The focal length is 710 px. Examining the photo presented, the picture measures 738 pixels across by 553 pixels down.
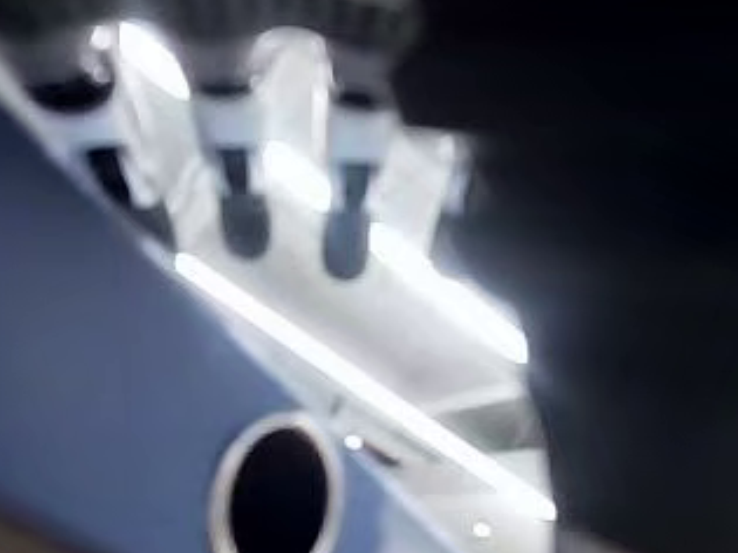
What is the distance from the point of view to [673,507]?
0.065 meters

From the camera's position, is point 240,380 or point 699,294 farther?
point 240,380

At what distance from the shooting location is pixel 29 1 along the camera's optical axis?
7.8cm

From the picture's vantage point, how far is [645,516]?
0.066 metres

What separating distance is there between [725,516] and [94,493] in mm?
68

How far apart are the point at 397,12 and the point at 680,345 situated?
0.035 m

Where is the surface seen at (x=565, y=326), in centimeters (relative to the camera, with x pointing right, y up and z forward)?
(1.7, -0.4, 6.3)

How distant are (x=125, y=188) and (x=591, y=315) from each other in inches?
3.85

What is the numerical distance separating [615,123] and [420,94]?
15 millimetres

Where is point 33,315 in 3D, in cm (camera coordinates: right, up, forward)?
(-3.7, -0.4, 7.8)

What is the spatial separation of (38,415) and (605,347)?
2.37 inches

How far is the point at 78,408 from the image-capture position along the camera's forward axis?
81 millimetres

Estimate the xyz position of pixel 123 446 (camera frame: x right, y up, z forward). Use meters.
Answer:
(-0.030, -0.021, 0.084)

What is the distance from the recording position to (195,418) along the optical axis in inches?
3.65

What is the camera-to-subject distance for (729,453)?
0.063 m

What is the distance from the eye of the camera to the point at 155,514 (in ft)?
0.284

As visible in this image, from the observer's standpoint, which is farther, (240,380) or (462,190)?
(240,380)

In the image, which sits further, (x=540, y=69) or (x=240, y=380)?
(x=240, y=380)

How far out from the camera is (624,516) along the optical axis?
67 millimetres

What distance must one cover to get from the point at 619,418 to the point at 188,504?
0.056m

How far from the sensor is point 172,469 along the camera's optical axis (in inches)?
3.50
